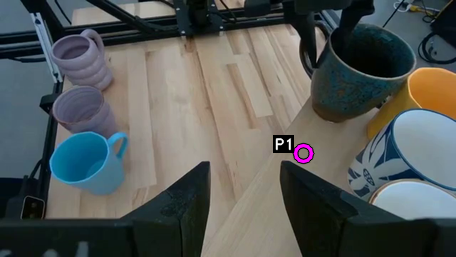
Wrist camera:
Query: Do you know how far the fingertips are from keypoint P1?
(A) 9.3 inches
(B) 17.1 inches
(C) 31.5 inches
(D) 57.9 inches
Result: (A)
